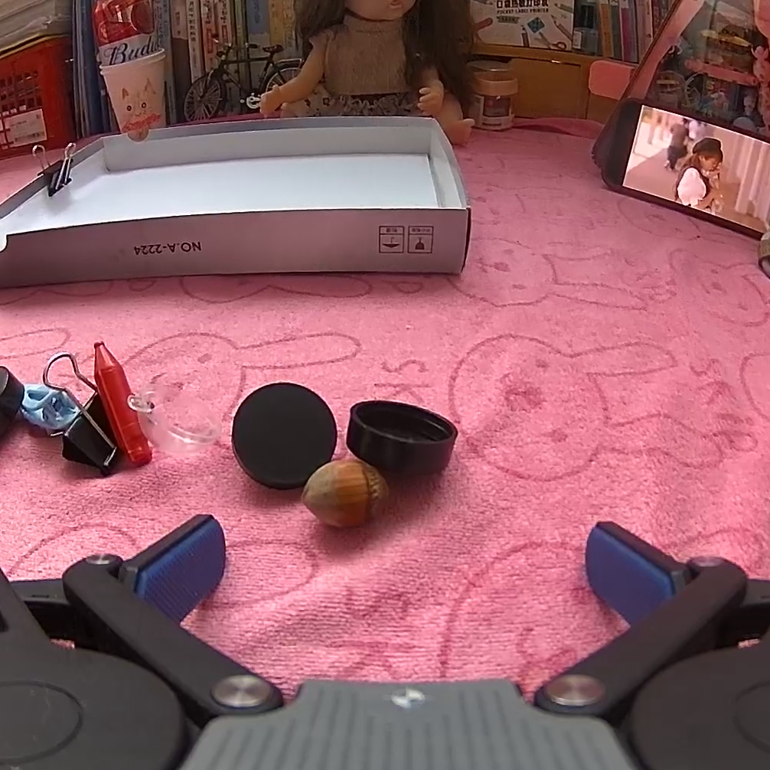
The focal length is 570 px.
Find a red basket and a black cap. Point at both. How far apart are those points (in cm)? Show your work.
Red basket: at (11, 105), depth ~ 54.1 cm
Black cap: at (283, 432), depth ~ 17.4 cm
Difference in the image plane ~ 61.7 cm
Depth difference = 54.1 - 17.4 = 36.7 cm
Total distance = sqrt(difference in the image plane**2 + depth difference**2) = sqrt(61.7**2 + 36.7**2) = 71.8 cm
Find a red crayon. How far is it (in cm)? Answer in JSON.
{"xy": [109, 374], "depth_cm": 17.8}
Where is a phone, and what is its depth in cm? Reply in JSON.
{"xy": [729, 177], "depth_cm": 36.7}
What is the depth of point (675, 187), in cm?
38.9
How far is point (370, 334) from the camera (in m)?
0.24
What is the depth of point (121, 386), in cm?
17.9
